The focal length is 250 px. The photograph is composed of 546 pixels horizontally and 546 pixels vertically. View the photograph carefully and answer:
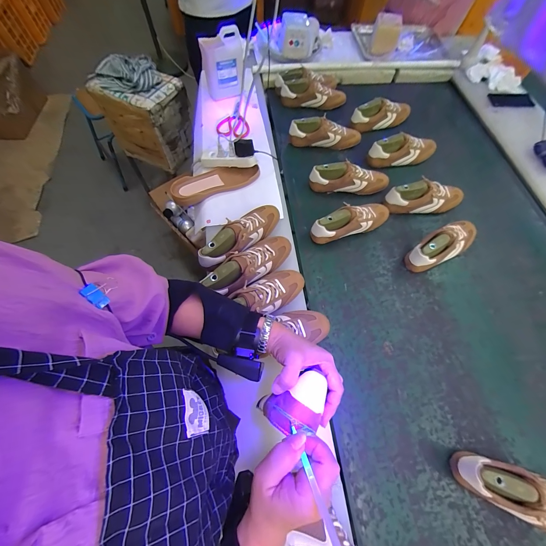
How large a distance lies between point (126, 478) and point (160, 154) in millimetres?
1468

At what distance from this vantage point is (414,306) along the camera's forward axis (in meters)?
0.691

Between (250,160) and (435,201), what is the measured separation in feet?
1.932

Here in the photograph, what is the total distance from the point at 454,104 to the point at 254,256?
1.092 m

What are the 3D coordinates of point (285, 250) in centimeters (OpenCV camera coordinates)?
(3.3, -5.7, 65.2)

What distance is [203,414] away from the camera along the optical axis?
270 millimetres

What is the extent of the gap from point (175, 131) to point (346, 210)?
108.1 cm

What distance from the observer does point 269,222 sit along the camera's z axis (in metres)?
0.687

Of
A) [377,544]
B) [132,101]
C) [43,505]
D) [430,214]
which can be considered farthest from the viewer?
[132,101]

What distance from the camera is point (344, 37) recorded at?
1.174m

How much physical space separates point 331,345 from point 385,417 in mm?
192

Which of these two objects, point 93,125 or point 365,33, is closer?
point 365,33

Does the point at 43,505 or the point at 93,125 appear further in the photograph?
the point at 93,125

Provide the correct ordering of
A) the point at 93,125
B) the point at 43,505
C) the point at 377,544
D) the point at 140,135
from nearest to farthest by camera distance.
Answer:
the point at 43,505
the point at 377,544
the point at 140,135
the point at 93,125

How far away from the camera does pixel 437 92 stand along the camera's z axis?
42.14 inches

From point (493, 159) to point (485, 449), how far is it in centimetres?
94.2

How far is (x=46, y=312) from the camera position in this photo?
200 mm

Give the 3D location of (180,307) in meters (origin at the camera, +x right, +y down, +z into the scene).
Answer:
(-0.133, 0.050, 0.363)

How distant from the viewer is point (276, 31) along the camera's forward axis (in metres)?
1.051

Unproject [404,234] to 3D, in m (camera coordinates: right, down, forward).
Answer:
(0.417, -0.121, 0.801)

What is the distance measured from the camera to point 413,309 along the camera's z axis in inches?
27.05

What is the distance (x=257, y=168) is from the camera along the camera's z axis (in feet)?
2.616

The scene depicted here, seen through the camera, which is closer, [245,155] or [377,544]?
[377,544]
